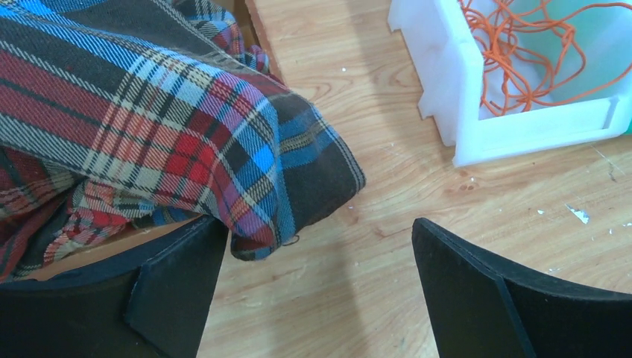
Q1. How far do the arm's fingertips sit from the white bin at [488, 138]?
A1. That's about 12.8 cm.

